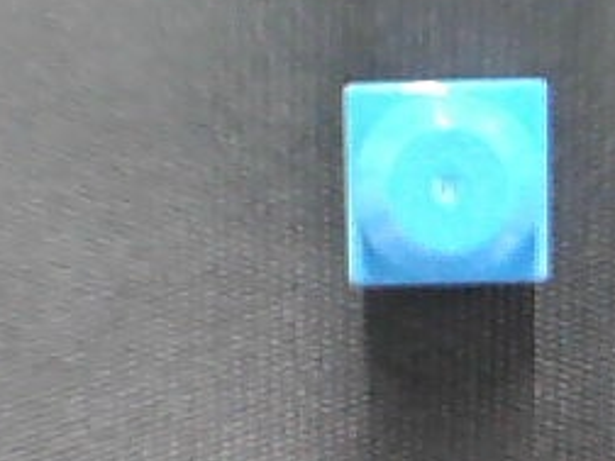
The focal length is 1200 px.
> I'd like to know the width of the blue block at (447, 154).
3 centimetres, roughly.
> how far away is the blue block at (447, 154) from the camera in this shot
That's 20 centimetres.
